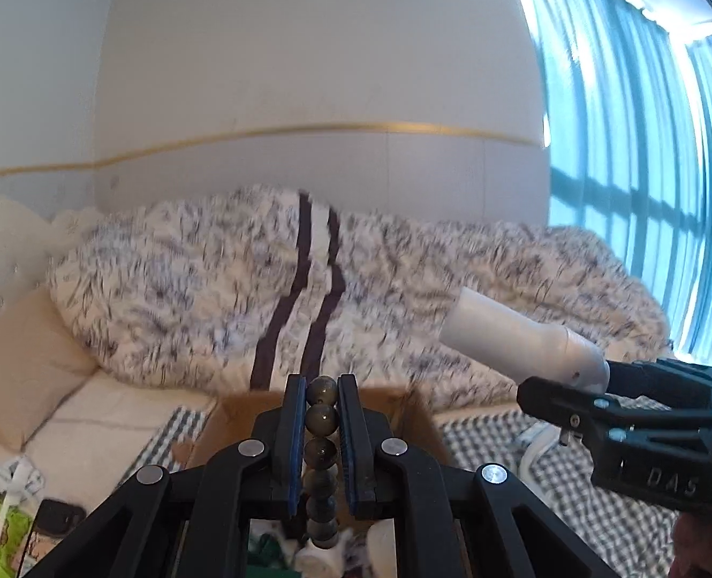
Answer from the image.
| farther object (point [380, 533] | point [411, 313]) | Point [411, 313]. |
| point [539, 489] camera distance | 33 centimeters. |
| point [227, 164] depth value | 118 centimeters. |
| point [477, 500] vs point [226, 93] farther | Point [226, 93]. |
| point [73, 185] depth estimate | 100 centimeters. |
